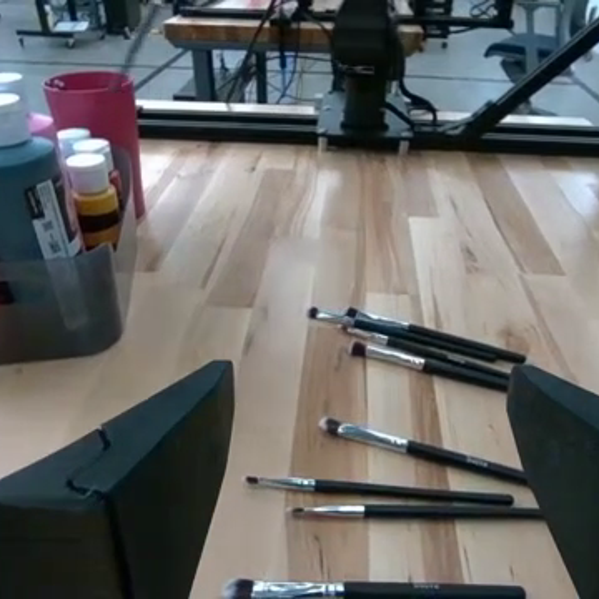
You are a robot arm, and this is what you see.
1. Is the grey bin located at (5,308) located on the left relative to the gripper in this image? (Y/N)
Y
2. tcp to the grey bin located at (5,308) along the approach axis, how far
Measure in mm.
219
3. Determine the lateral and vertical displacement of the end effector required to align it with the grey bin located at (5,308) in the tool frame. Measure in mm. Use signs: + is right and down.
[-212, 62]
